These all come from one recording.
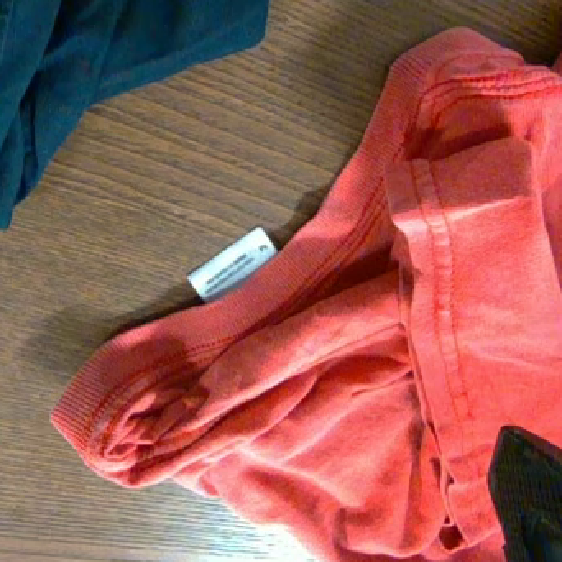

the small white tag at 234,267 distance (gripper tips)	110 millimeters.
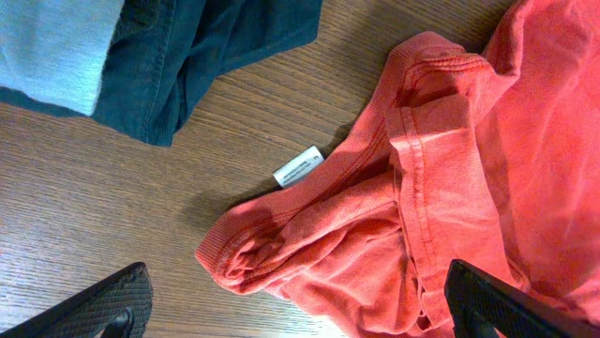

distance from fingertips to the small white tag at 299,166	110 millimeters.
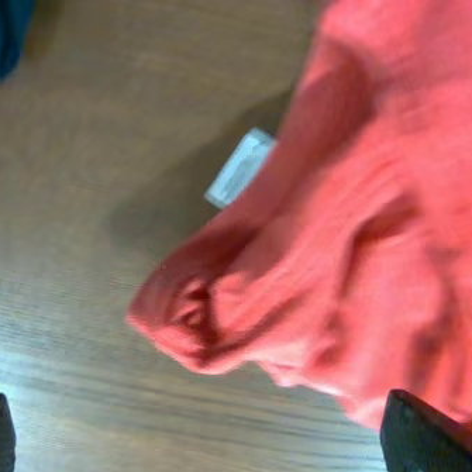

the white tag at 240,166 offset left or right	Right by 17 millimeters.
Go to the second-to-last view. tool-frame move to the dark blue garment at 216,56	Left by 41 millimeters, then up by 56 millimeters, then forward by 88 millimeters.
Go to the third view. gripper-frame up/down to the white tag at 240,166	Up by 19 millimeters.
